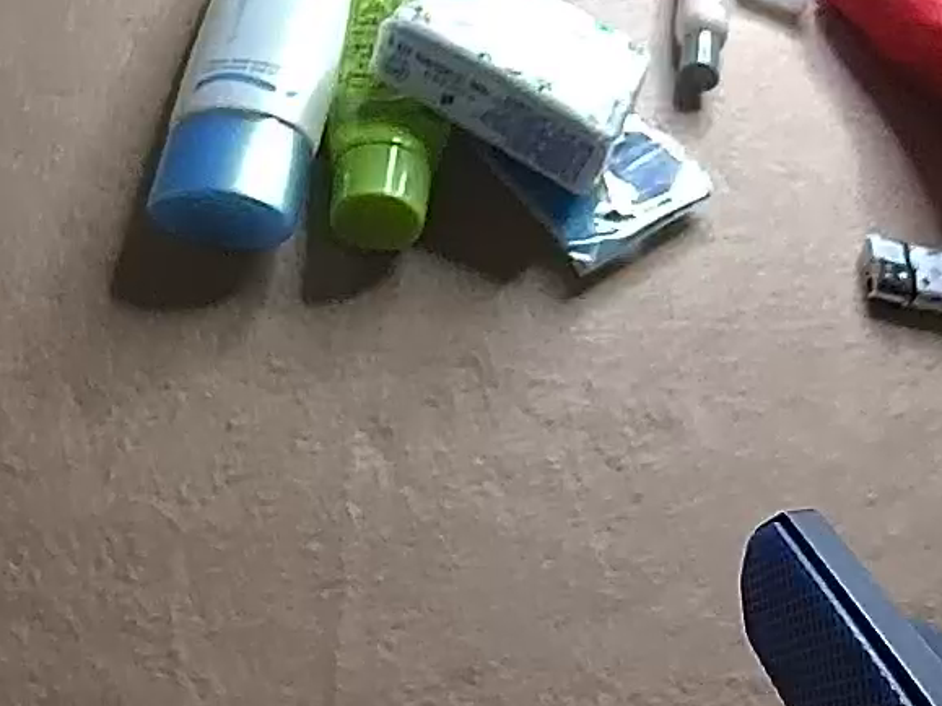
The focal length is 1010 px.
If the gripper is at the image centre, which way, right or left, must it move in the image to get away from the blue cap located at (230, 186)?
right
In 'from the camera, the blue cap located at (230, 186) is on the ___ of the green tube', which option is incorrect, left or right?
right
